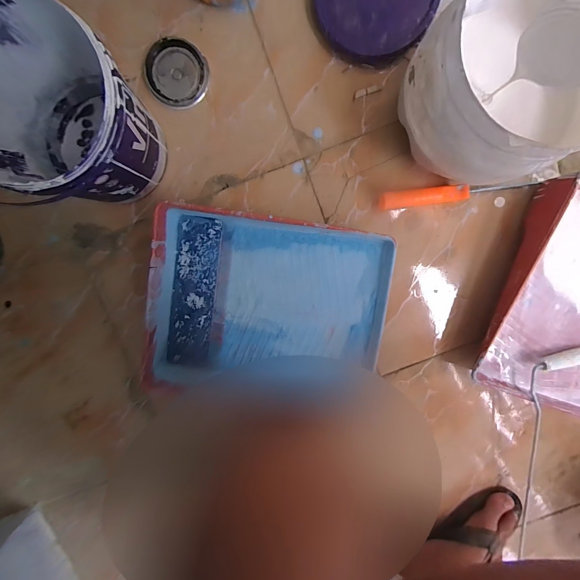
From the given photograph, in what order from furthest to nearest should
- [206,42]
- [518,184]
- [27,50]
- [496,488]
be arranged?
[496,488] → [518,184] → [206,42] → [27,50]

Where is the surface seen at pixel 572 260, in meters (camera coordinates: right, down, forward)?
(0.477, -0.049, 0.498)

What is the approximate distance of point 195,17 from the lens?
1.471ft

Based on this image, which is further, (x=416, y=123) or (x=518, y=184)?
(x=518, y=184)

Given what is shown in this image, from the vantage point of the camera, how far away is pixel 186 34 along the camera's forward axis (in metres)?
0.449

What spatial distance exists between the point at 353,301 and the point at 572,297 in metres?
0.384

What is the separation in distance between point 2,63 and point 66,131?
0.402 ft

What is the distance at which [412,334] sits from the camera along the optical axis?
0.533 metres

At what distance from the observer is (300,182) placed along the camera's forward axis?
0.491 meters

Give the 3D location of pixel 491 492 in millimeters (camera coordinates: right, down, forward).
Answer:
(391, 392, 572)

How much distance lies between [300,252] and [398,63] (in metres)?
0.335

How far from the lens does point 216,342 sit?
0.505 m

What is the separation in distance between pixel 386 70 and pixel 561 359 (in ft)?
1.792

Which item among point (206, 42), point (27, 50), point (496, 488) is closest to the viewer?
point (27, 50)

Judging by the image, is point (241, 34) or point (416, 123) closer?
point (416, 123)

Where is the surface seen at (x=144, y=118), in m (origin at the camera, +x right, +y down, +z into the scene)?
(-0.189, -0.224, 0.384)

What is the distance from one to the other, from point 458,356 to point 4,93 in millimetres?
768

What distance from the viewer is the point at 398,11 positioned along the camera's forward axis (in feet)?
1.439

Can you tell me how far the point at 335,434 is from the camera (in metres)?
0.469

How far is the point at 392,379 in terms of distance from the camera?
1.766ft

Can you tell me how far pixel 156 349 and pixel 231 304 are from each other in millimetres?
139

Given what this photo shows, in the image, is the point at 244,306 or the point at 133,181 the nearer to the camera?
the point at 133,181

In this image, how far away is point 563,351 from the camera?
1.661 feet
